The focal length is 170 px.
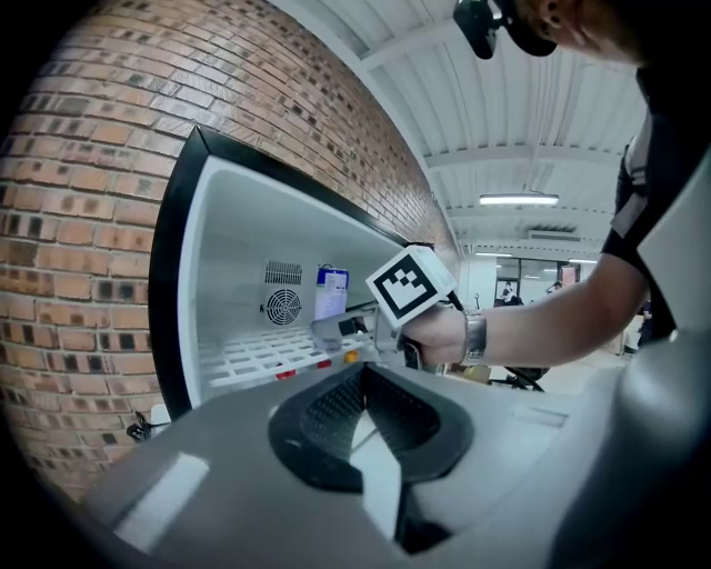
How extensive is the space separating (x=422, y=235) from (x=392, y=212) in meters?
0.72

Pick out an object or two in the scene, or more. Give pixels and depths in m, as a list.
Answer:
- round fan grille (282, 305): 0.346 m

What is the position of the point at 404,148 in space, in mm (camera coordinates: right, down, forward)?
(403, -1206, 1248)

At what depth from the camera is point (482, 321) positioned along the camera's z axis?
0.17 meters

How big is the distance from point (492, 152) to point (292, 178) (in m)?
2.51

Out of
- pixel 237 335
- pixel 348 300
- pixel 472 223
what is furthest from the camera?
pixel 472 223

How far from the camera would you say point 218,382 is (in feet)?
0.41

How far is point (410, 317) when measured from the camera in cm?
15.9

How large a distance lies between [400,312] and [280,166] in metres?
0.18

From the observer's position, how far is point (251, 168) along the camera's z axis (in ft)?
0.36

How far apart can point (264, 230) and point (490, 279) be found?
6.27 meters

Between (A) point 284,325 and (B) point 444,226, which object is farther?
(B) point 444,226

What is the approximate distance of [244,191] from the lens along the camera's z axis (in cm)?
12.4

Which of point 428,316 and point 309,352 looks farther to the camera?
point 309,352

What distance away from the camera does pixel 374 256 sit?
388 millimetres

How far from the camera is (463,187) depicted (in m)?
2.40

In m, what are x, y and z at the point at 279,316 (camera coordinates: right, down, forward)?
(-0.174, 0.073, 0.340)

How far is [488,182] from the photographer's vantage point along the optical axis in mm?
2083
